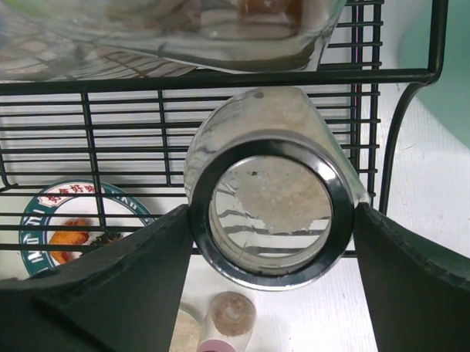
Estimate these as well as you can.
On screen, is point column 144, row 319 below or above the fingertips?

below

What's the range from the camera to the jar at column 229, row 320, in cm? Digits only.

43.9

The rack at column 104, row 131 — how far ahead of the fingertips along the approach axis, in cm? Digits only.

20.4

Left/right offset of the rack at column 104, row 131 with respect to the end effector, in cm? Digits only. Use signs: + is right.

-20.3

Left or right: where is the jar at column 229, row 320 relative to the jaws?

left

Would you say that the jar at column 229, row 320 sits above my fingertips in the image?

no

